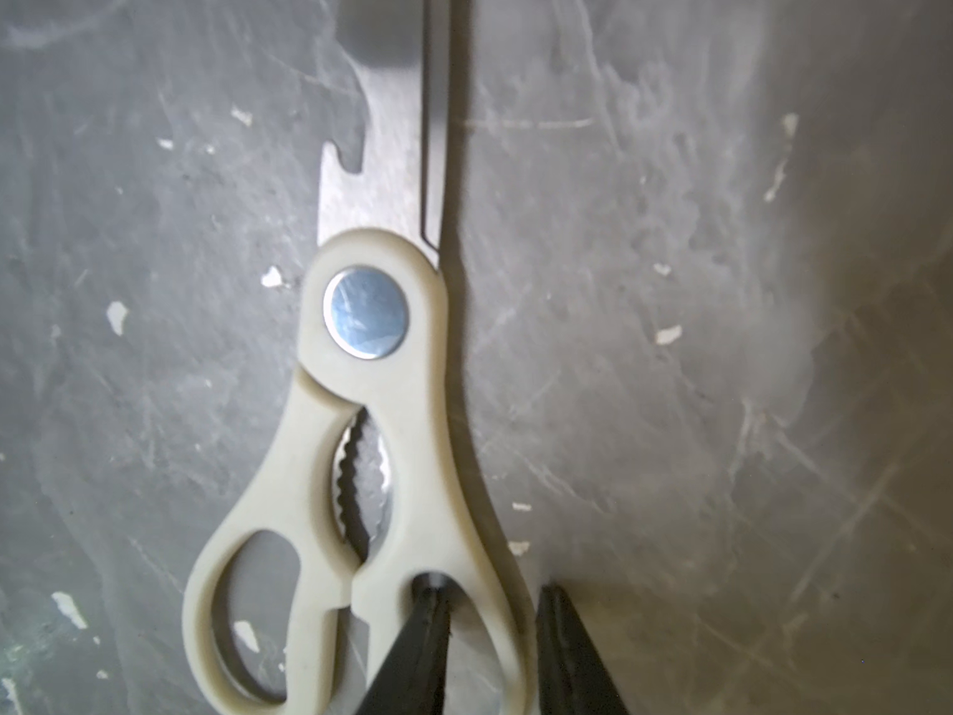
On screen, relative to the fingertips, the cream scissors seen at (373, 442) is higher.
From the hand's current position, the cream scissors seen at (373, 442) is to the left.
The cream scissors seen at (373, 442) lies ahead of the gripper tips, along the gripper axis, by 13 millimetres.
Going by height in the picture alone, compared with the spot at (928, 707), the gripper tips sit higher.
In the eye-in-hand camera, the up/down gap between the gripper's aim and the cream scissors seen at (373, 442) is 34 millimetres up.
